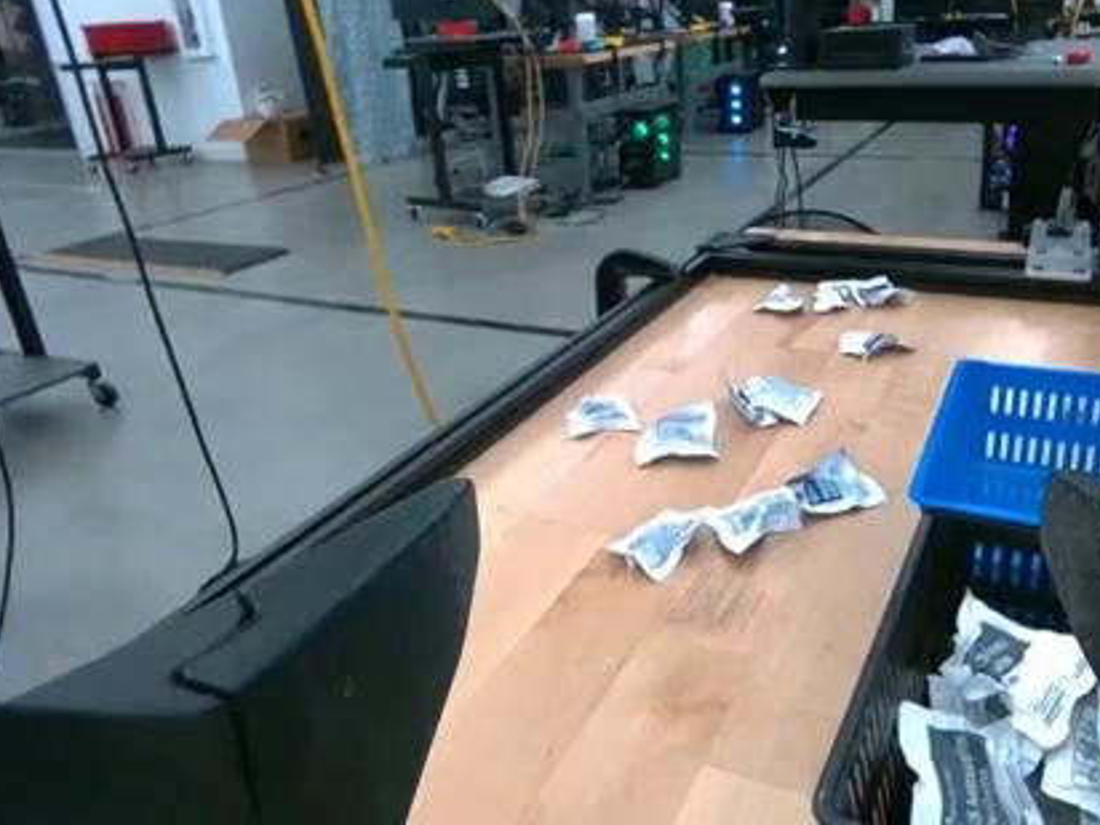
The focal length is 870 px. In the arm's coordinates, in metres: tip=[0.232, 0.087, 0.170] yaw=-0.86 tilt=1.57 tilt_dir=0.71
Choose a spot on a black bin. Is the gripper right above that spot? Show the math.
Black bin: pixel (1015, 692)
Where the gripper would land: below the picture
Error right in the picture ≈ 0.093 m
Error up in the picture ≈ 0.130 m
Picture right, in the arm's axes = (cos(yaw), sin(yaw)) = (cos(-0.86), sin(-0.86)) = (0.652, -0.758)
Picture up, in the arm's axes = (-sin(yaw), cos(yaw)) = (0.758, 0.652)
Move = error right * picture right + error up * picture up = 0.093 * (0.652, -0.758) + 0.130 * (0.758, 0.652) = (0.159, 0.014) m
Goal = tip + move = (0.232, 0.087) + (0.159, 0.014) = (0.391, 0.101) m
Length of the move = sqrt(0.159^2 + 0.014^2) = 0.160 m
Lined up (within 0.02 m)? 0.160 >= 0.02, so no
